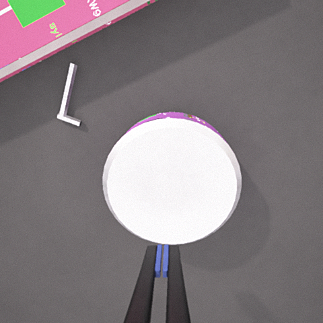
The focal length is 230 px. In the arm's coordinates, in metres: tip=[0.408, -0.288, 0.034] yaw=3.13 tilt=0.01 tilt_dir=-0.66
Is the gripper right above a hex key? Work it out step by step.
Hex key: pixel (67, 97)
Going straight down, the gripper lands at: (165, 219)
Gap right in the image ≈ -0.064 m
Gap up in the image ≈ 0.071 m
Image right, in the arm's axes = (cos(yaw), sin(yaw)) = (cos(3.13), sin(3.13)) = (-1.000, 0.012)
Image up, in the arm's axes = (-sin(yaw), cos(yaw)) = (-0.012, -1.000)
Move = gap right × image right + gap up × image up = -0.064 × (-1.000, 0.012) + 0.071 × (-0.012, -1.000) = (0.063, -0.072) m
Goal = tip + move = (0.408, -0.288) + (0.063, -0.072) = (0.471, -0.360) m
Length of the move = √(0.063² + (-0.072)²) = 0.096 m
Lined up (within 0.02 m)? 0.096 ≥ 0.02, so no
